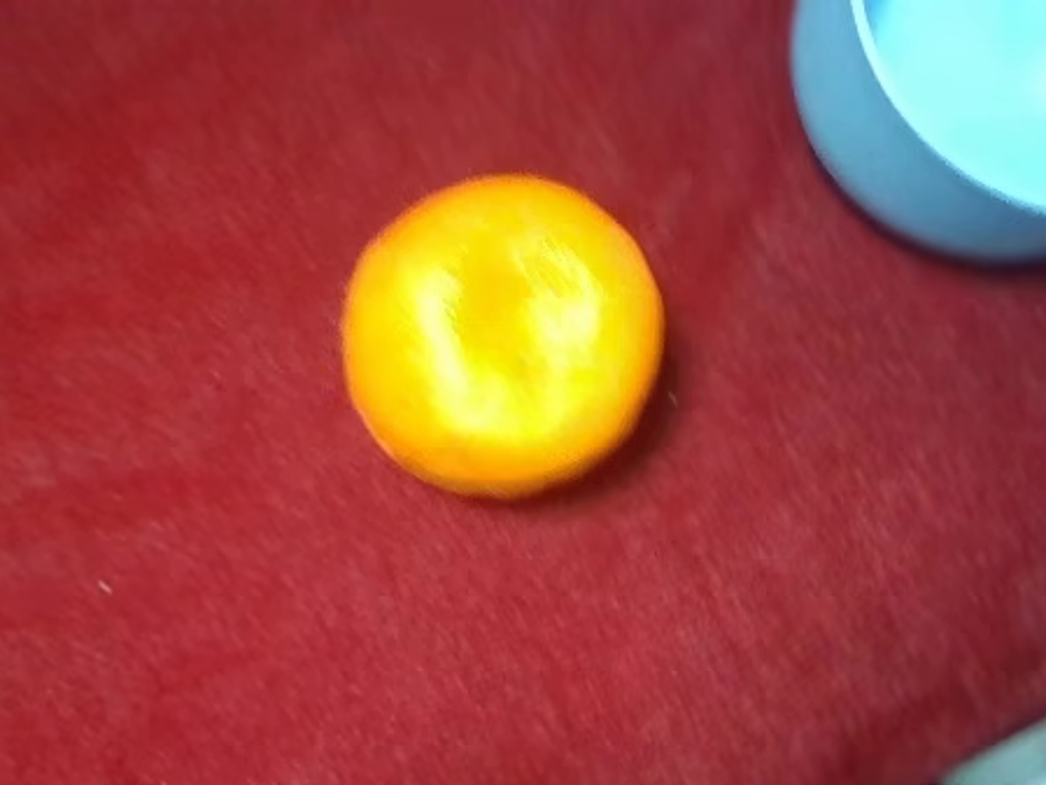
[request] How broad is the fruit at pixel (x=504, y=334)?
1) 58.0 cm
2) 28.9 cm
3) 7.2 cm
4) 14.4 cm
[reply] 3) 7.2 cm
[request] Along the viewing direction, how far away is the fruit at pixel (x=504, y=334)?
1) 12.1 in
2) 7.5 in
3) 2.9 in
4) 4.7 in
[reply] 1) 12.1 in
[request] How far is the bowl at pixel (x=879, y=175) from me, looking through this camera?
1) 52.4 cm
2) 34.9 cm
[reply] 2) 34.9 cm
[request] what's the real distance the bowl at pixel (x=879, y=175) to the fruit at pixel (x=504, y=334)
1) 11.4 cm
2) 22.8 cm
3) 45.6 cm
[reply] 1) 11.4 cm
